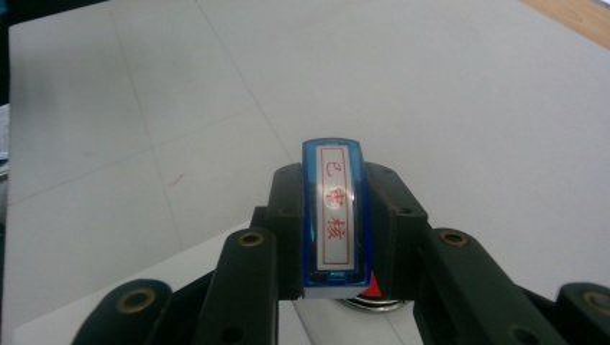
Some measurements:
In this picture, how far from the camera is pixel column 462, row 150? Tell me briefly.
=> Somewhere near 22.7 centimeters.
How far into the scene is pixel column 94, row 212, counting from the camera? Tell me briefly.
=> Maybe 21.8 centimeters.
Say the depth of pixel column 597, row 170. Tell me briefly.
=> Estimated at 21.2 centimeters.
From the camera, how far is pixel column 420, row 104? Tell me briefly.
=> Maybe 25.3 centimeters.
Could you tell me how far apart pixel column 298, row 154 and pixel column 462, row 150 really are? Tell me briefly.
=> Somewhere around 12.0 centimeters.
